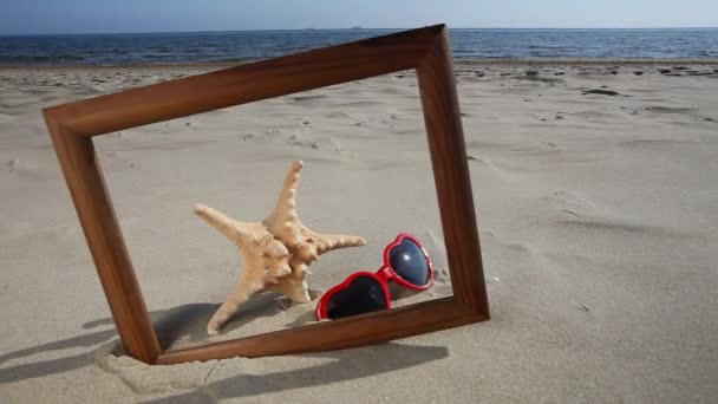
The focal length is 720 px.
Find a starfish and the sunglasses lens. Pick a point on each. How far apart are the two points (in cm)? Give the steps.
Starfish: at (273, 251), depth ≈ 74.3 cm
Sunglasses lens: at (357, 299), depth ≈ 75.3 cm
Offset across the image ≈ 10.1 cm
Depth offset = 75.3 - 74.3 = 1.0 cm
Distance = sqrt(offset across the image^2 + depth offset^2) = sqrt(10.1^2 + 1.0^2) = 10.1 cm
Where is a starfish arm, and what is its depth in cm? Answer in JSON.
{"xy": [287, 208], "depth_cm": 75.8}
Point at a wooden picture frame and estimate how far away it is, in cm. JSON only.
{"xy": [255, 89], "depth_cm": 57.6}
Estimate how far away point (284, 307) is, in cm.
78.9
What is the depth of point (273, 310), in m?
0.789
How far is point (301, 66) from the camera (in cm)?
57.0
